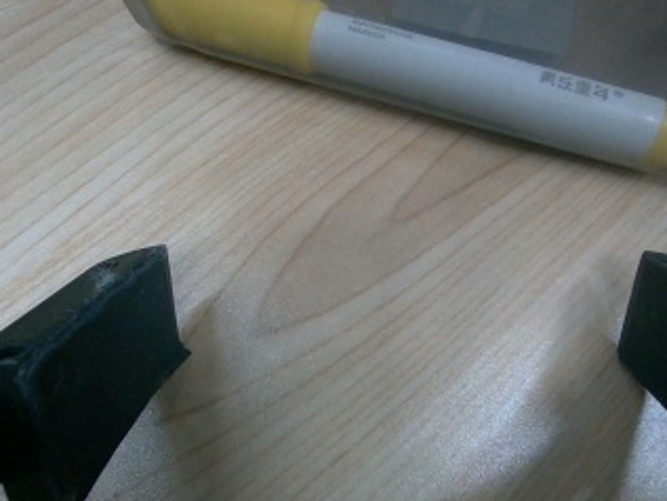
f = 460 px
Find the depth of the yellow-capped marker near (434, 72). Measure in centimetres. 10.7 centimetres
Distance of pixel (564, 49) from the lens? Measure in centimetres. 12.9 centimetres
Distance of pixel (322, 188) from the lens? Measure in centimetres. 11.6 centimetres
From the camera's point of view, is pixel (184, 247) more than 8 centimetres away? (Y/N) Y
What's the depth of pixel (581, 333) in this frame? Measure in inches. 3.9 inches
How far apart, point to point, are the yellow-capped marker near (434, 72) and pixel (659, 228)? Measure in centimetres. 6.8 centimetres
